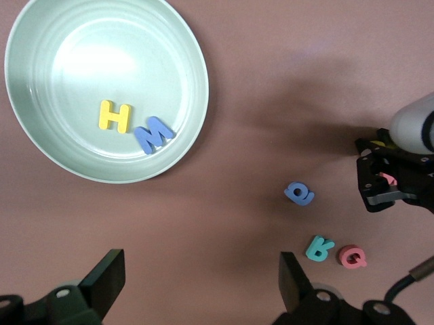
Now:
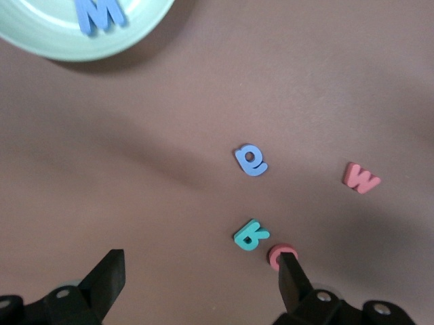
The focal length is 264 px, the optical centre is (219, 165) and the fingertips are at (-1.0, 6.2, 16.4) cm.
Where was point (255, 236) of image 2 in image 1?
[323, 248]
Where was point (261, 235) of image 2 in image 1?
[327, 246]
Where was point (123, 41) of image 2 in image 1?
[178, 150]
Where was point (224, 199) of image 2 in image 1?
[288, 228]
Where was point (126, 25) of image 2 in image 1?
[174, 136]
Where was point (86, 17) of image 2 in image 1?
[146, 143]
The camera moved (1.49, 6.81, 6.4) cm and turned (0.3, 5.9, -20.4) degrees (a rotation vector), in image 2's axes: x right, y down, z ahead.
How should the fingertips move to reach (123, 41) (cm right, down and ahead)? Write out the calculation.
Match in image 1: (178, 150)
Lens distortion: small
Without the rotation = (178, 150) rotated by (-0.3, -5.9, 20.4) degrees = (158, 133)
Shift in y = 133 - 41 = 92 px
Pixels from centre = 133 - 165 = -32 px
Depth = (focal length * move down - pixels from centre * move ahead) / shift = (264 * 6.81 - (-32) * 6.4) / 92 = (1797.84 - (-204.8)) / 92 = 2002.64 / 92 = 21.8 cm
Right of the camera = (x - centre x) * depth / focal length = (123 - 219) * 21.8 / 264 = -7.9 cm
Down from the camera = (y - centre y) * depth / focal length = (41 - 165) * 21.8 / 264 = -10.2 cm
From the fingertips = (right, down, depth) - fingertips = (-7.9, -10.2, 21.8) - (-1.0, 6.2, 16.4) = (-6.9, -16.4, 5.4) cm
Between the fingers? no
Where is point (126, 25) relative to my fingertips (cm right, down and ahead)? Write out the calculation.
Match in image 1: (174, 136)
Lens distortion: small
Without the rotation = (174, 136) rotated by (-0.3, -5.9, 20.4) degrees = (159, 118)
Shift in y = 118 - 25 = 93 px
Pixels from centre = 118 - 165 = -47 px
Depth = (focal length * move down - pixels from centre * move ahead) / shift = (264 * 6.81 - (-47) * 6.4) / 93 = (1797.84 - (-300.8)) / 93 = 2098.64 / 93 = 22.6 cm
Right of the camera ≈ -8.0 cm
Down from the camera ≈ -12.2 cm
From the fingertips = (right, down, depth) - fingertips = (-8.0, -12.2, 22.6) - (-1.0, 6.2, 16.4) = (-7.0, -18.4, 6.2) cm
Between the fingers? no
